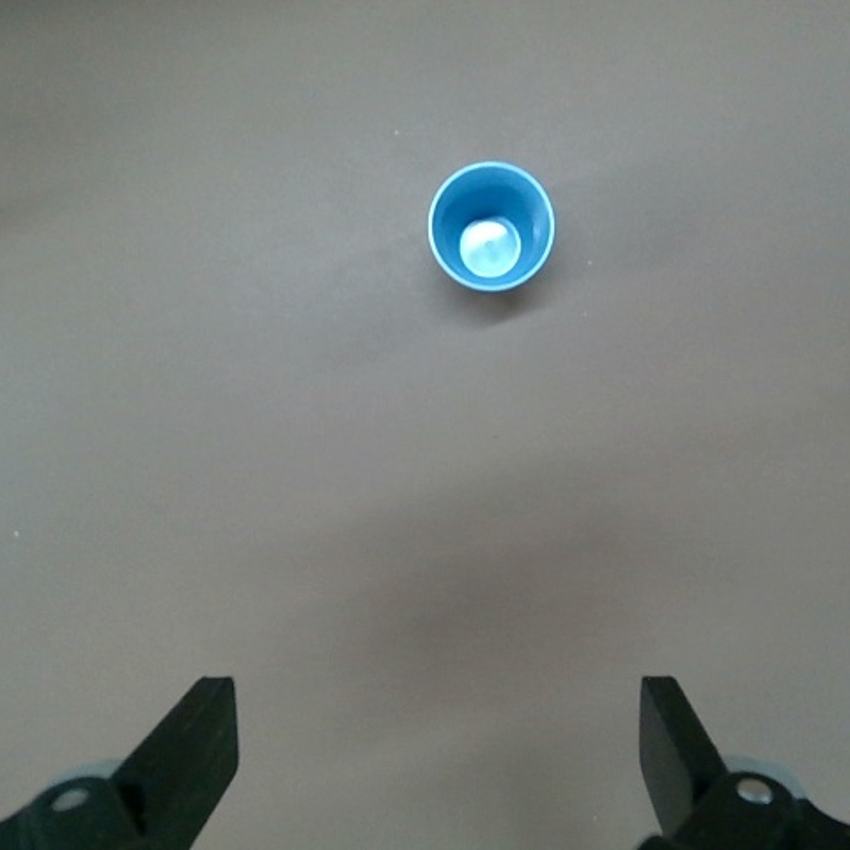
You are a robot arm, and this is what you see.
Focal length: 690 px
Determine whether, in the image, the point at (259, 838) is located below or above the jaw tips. below
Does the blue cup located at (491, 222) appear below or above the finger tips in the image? above
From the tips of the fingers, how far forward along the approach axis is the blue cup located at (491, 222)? 14.9 inches
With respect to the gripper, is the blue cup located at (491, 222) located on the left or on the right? right
